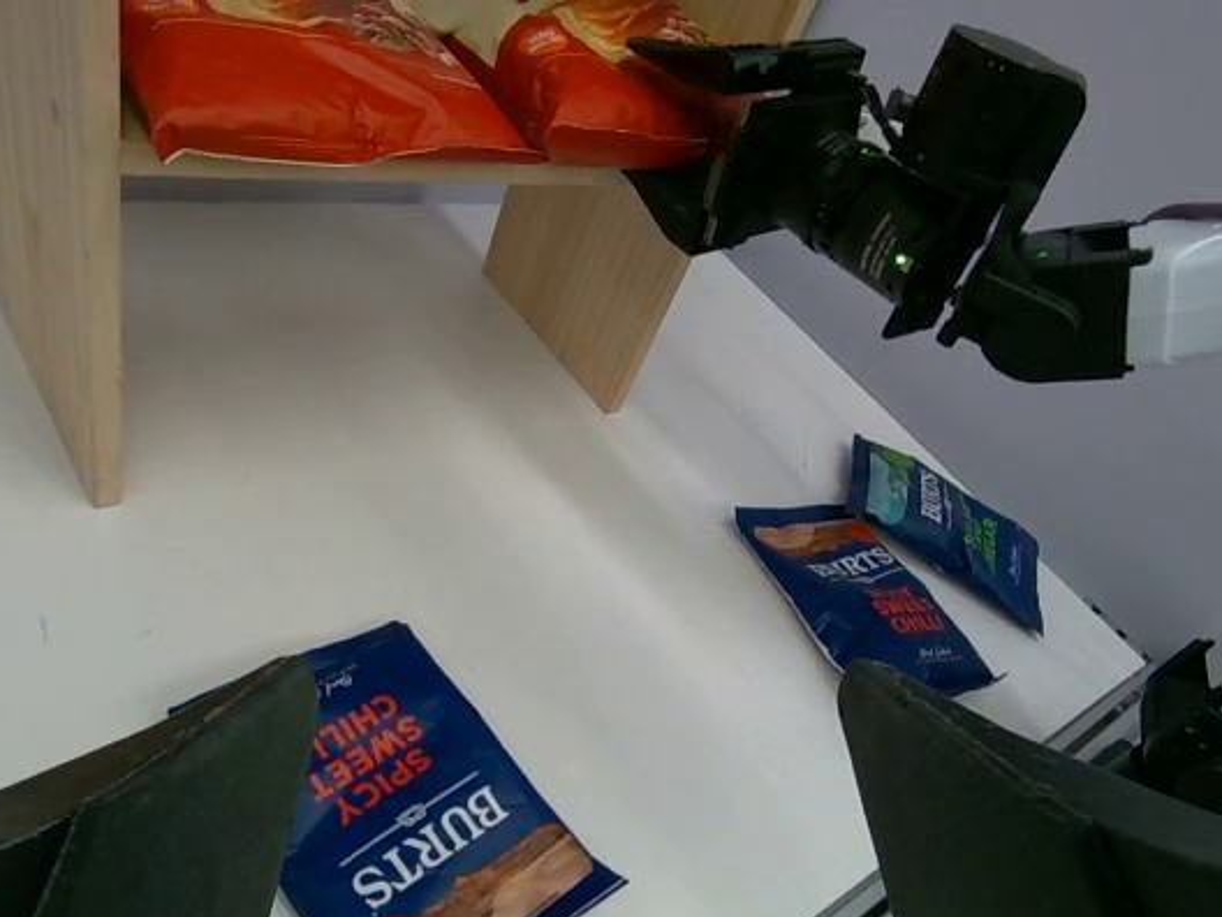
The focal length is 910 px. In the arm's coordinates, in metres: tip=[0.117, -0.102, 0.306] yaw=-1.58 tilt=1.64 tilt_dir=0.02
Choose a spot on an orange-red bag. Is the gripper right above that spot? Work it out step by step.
Orange-red bag: at (348, 82)
Spot straight below the gripper: below the picture
Gap right in the picture ≈ -0.101 m
Gap up in the picture ≈ 0.343 m
Picture right, in the arm's axes = (cos(yaw), sin(yaw)) = (cos(-1.58), sin(-1.58)) = (-0.009, -1.000)
Picture up, in the arm's axes = (-sin(yaw), cos(yaw)) = (1.000, -0.009)
Move = gap right × picture right + gap up × picture up = -0.101 × (-0.009, -1.000) + 0.343 × (1.000, -0.009) = (0.344, 0.098) m
New position = tip + move = (0.117, -0.102) + (0.344, 0.098) = (0.461, -0.004) m
Distance to move = √(0.344² + 0.098²) = 0.358 m
Lined up (within 0.02 m)? 0.358 ≥ 0.02, so no
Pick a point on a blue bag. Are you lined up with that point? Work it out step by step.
Blue bag: at (431, 867)
Spot straight below the gripper: below the picture
Gap right in the picture ≈ 0.023 m
Gap up in the picture ≈ 0.097 m
Picture right, in the arm's axes = (cos(yaw), sin(yaw)) = (cos(-1.58), sin(-1.58)) = (-0.009, -1.000)
Picture up, in the arm's axes = (-sin(yaw), cos(yaw)) = (1.000, -0.009)
Move = gap right × picture right + gap up × picture up = 0.023 × (-0.009, -1.000) + 0.097 × (1.000, -0.009) = (0.097, -0.024) m
New position = tip + move = (0.117, -0.102) + (0.097, -0.024) = (0.214, -0.126) m
Distance to move = √(0.097² + (-0.024)²) = 0.100 m
Lined up (within 0.02 m)? 0.100 ≥ 0.02, so no
